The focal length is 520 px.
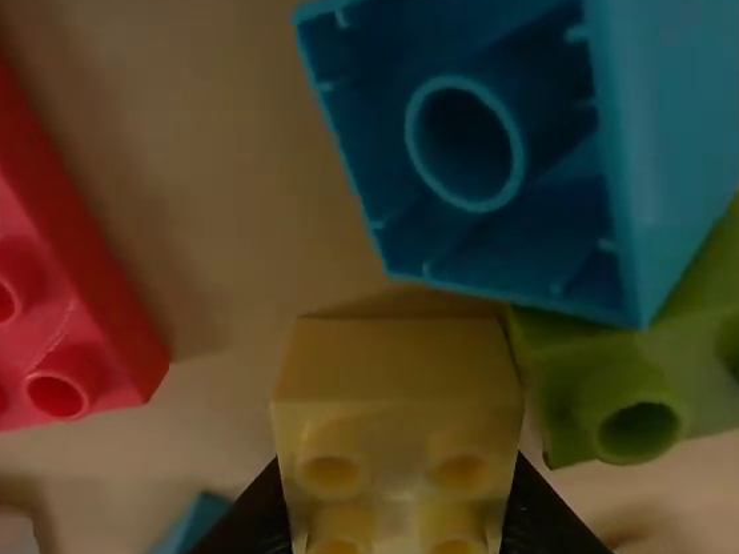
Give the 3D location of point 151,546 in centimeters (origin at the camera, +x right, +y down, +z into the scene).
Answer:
(-4.6, 5.7, 11.0)

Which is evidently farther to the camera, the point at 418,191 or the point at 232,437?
the point at 232,437

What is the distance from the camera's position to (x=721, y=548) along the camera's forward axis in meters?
0.105

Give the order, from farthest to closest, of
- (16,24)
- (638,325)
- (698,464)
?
(698,464) > (16,24) > (638,325)

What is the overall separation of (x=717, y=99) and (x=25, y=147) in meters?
0.076

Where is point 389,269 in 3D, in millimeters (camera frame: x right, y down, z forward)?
(2, -1, 61)

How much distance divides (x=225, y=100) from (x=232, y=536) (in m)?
0.054

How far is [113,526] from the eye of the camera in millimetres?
107

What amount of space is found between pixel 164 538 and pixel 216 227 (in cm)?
7.1

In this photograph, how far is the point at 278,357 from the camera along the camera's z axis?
0.085 metres

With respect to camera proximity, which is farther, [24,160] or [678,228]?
[24,160]

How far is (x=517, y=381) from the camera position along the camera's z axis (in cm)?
6.5

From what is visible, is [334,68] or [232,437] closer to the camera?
[334,68]

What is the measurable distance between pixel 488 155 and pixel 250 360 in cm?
5.3

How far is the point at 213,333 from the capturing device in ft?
0.274

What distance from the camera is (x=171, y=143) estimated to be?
0.070 meters

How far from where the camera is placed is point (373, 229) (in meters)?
0.060

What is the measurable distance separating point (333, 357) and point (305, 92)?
3.5 centimetres

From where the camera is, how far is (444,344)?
0.072 meters

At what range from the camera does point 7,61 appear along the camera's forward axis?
66 mm

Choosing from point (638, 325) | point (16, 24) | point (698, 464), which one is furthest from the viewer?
point (698, 464)

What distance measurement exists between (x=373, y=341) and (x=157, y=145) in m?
0.039

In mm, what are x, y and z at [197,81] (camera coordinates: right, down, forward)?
(-21, -24, 66)
